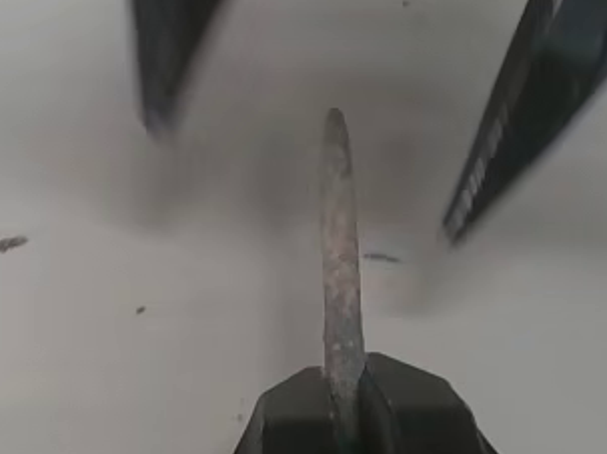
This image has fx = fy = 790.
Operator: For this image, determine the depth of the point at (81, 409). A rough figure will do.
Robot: Roughly 4 in.
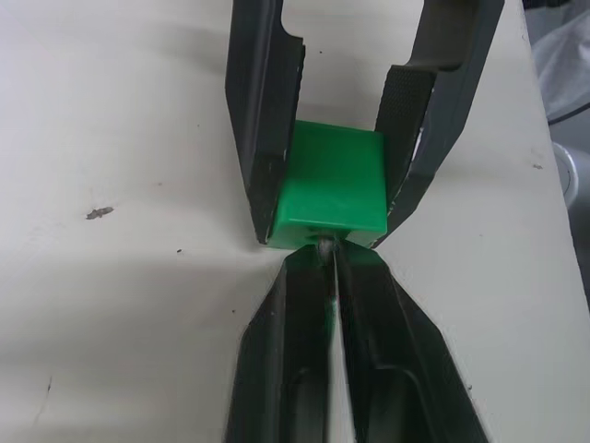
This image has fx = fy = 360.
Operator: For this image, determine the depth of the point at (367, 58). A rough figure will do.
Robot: Roughly 5 in.
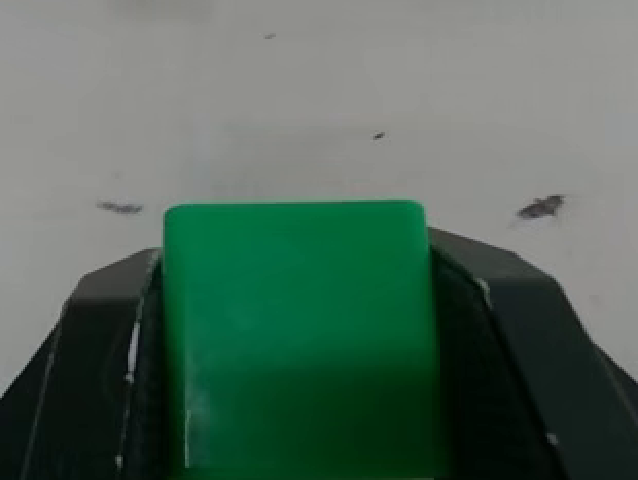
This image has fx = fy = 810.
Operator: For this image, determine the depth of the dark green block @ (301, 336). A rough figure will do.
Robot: Roughly 3 in.
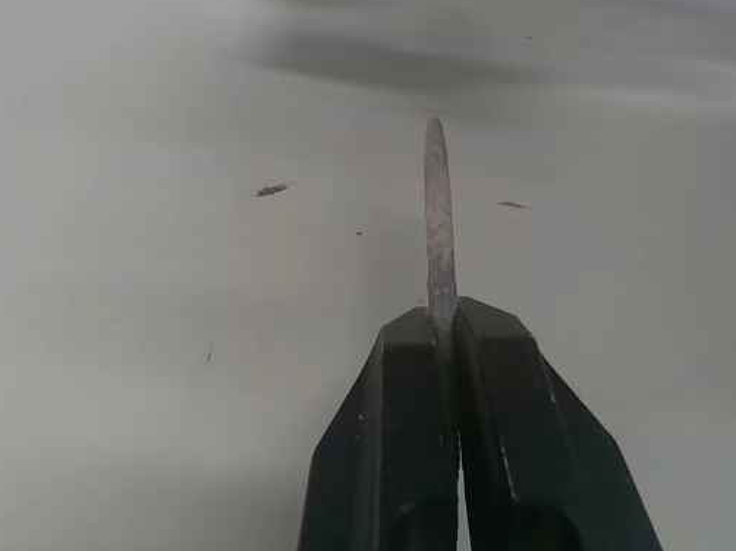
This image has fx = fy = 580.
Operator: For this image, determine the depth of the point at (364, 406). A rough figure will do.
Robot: Roughly 3 in.
